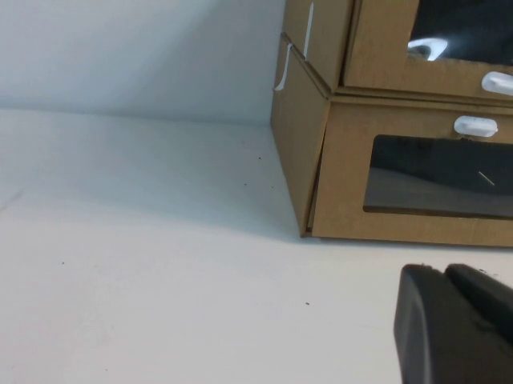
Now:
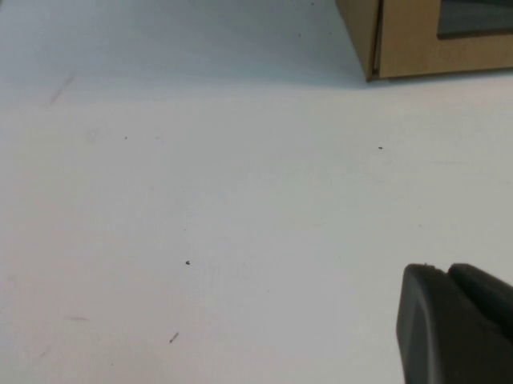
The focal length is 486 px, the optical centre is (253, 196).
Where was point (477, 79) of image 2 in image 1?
[396, 249]
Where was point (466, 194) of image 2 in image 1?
[380, 360]
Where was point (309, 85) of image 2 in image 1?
[248, 232]
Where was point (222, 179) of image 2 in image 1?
[152, 316]
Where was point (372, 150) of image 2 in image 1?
[299, 304]
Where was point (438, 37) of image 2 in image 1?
[364, 209]
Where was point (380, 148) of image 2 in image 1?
[306, 303]
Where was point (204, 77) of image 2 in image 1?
[152, 210]
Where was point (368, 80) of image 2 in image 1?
[302, 236]
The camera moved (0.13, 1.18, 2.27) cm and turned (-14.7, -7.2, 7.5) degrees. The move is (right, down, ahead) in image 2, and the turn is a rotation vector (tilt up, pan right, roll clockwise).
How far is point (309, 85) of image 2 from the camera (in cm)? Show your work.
Match in image 1: (248, 232)
Lens distortion: small
Without the rotation = (248, 232) rotated by (14.7, 7.2, -7.5) degrees = (306, 103)
Disparity in y = 103 − 85 = 18 px
Pixels from centre = 103 − 196 = -93 px
Depth = (focal length × move down − pixels from centre × move ahead) / disparity = (486 × 1.18 − (-93) × 2.27) / 18 = (573.48 − (-211.11)) / 18 = 784.59 / 18 = 43.6 cm
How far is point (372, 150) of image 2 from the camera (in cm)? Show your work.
Match in image 1: (299, 304)
Lens distortion: small
Without the rotation = (299, 304) rotated by (14.7, 7.2, -7.5) degrees = (366, 168)
Disparity in y = 168 − 150 = 18 px
Pixels from centre = 168 − 196 = -28 px
Depth = (focal length × move down − pixels from centre × move ahead) / disparity = (486 × 1.18 − (-28) × 2.27) / 18 = (573.48 − (-63.56)) / 18 = 637.04 / 18 = 35.4 cm
